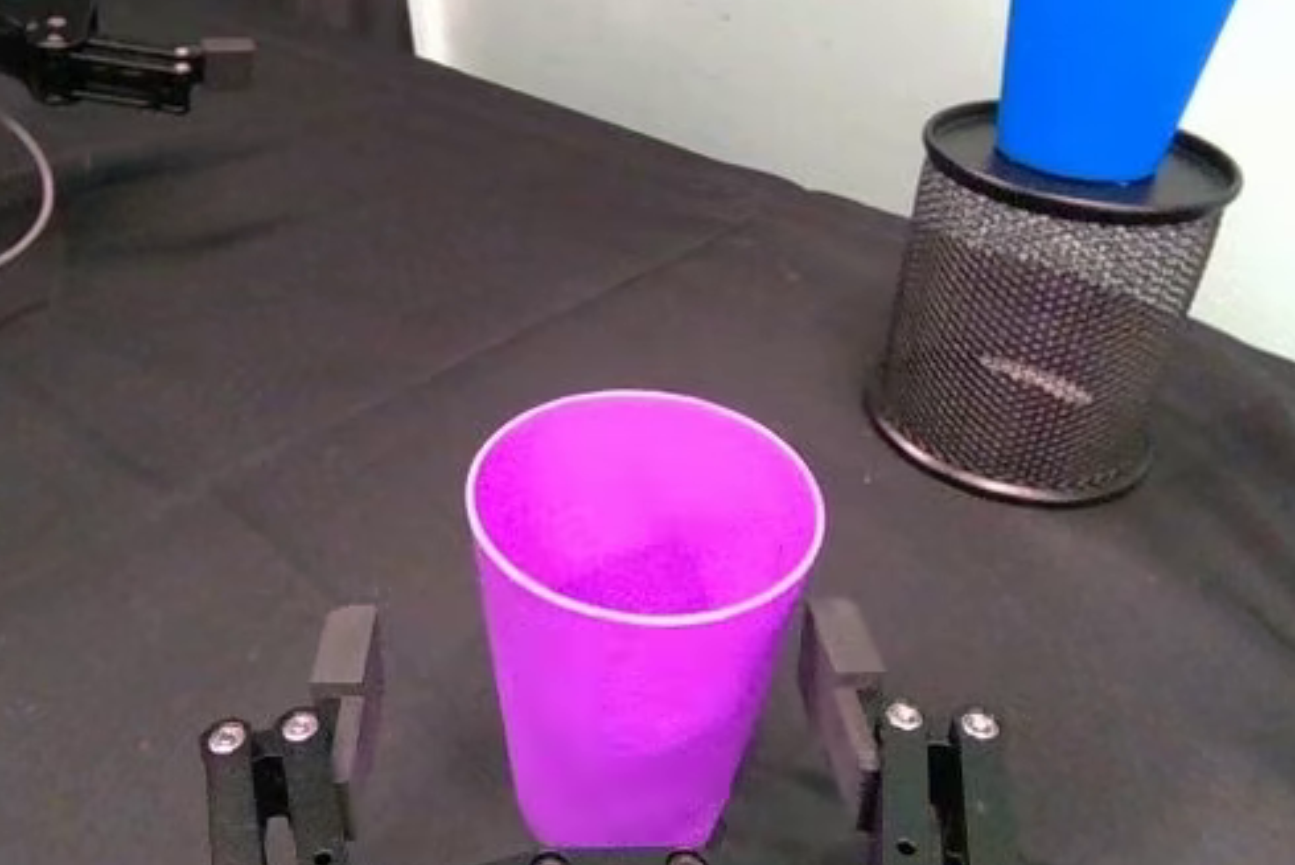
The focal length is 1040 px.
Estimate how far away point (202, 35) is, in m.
0.763
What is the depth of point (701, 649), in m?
0.157
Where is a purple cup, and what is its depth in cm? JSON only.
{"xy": [643, 522], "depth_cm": 22.2}
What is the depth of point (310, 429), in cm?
33.7
